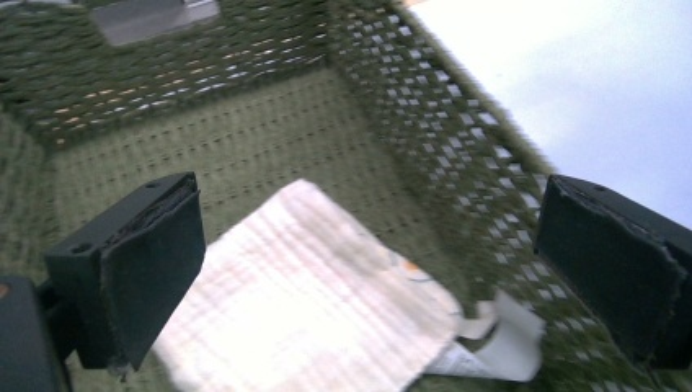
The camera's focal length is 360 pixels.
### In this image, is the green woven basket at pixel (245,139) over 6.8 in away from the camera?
yes

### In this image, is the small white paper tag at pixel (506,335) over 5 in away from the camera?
yes

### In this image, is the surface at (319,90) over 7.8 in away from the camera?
yes

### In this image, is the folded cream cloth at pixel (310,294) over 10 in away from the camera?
no

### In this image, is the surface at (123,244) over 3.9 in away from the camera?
no

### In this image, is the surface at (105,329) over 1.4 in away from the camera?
yes

